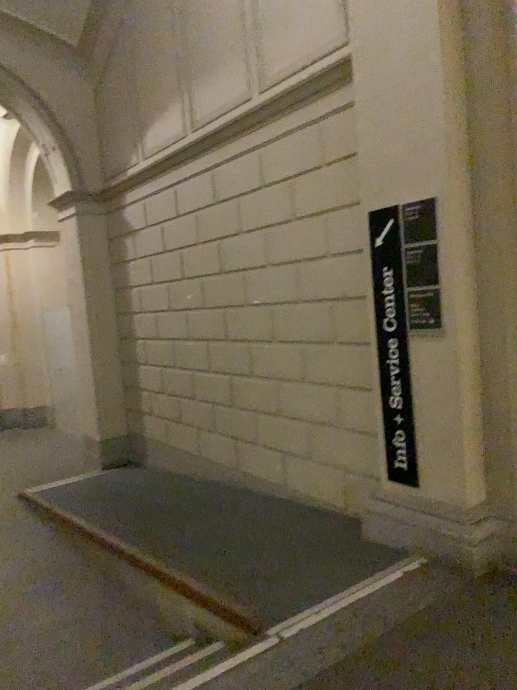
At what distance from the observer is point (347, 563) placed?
299 cm

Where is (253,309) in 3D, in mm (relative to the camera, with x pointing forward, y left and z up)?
(4383, 32, 210)

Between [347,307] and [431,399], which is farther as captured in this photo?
[347,307]

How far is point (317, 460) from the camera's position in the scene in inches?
155

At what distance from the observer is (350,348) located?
11.8ft

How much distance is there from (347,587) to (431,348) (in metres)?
1.23

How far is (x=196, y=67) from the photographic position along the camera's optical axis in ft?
15.8

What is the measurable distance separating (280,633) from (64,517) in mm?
2625

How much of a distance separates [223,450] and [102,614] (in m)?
1.81

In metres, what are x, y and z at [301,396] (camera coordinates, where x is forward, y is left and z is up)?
(4.00, -0.31, -0.41)

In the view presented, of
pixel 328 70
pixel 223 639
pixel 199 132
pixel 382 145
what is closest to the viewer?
pixel 223 639

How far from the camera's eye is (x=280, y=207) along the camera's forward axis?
3.99 metres

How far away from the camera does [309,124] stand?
3660 millimetres

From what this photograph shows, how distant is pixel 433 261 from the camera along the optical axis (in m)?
2.81

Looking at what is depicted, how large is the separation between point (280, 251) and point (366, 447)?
1480 millimetres

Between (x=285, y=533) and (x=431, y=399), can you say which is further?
(x=285, y=533)

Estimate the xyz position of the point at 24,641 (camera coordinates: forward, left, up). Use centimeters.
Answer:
(321, 131, -171)

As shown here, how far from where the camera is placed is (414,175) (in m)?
2.85

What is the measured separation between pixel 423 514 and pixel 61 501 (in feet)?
10.6

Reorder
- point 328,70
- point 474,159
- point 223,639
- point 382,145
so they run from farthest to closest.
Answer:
point 328,70 → point 382,145 → point 474,159 → point 223,639

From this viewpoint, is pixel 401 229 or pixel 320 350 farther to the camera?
pixel 320 350

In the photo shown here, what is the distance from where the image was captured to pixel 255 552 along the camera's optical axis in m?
3.31

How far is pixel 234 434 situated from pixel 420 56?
312 cm
